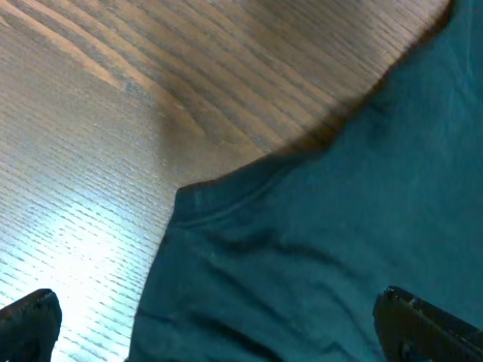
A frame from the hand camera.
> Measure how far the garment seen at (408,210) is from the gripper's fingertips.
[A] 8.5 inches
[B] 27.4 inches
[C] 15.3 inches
[A] 8.5 inches
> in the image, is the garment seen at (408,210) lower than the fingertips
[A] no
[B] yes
[A] no
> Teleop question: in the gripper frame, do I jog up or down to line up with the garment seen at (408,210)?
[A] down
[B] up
[A] down
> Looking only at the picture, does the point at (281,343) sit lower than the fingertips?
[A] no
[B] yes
[B] yes
